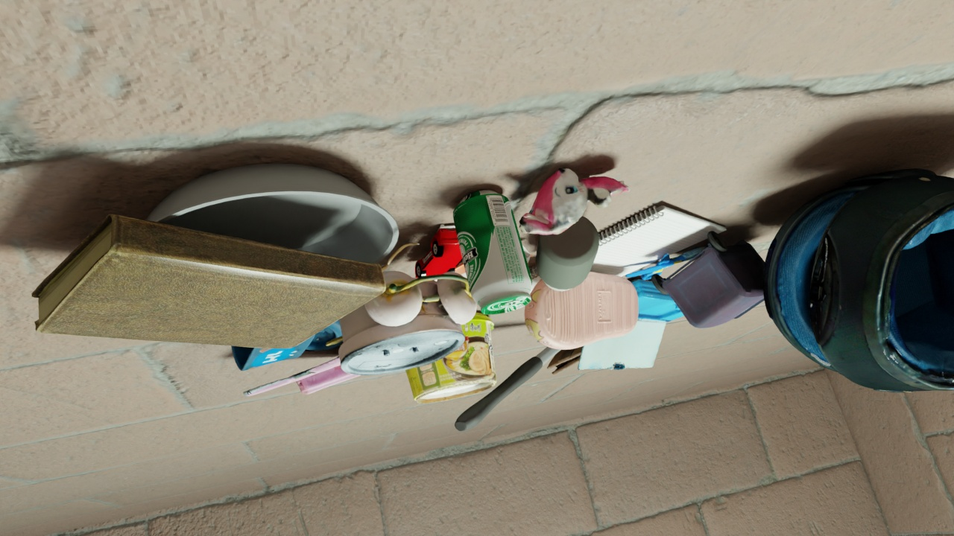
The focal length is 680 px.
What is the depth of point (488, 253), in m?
0.559
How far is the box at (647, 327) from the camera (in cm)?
108.2
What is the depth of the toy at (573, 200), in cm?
59.1
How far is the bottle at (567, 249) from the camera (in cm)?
71.2
